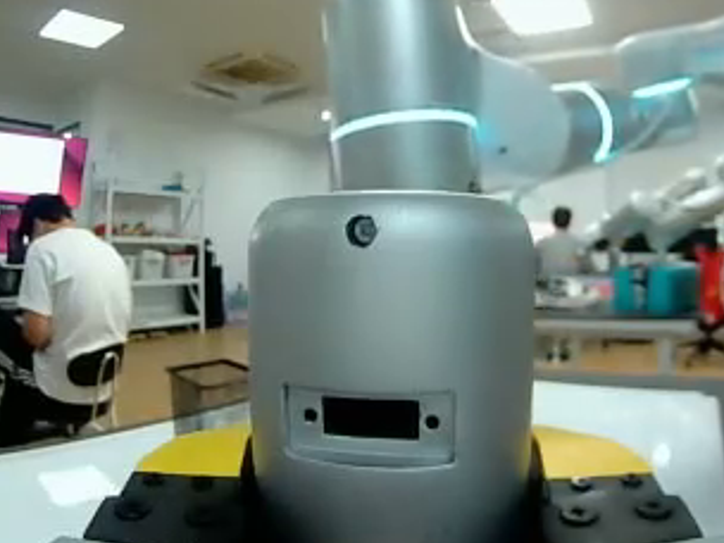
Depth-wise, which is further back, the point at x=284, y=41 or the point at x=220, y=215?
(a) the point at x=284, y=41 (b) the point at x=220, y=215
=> (b)
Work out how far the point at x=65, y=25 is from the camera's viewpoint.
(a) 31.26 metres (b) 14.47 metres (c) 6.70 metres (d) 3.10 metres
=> (d)
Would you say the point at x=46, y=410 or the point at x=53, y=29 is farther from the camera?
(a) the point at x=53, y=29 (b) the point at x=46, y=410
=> (a)
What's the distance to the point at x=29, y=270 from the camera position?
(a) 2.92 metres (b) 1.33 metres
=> (b)
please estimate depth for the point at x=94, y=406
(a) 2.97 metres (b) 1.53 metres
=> (b)
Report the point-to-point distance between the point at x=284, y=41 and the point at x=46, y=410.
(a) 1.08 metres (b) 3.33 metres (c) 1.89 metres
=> (b)
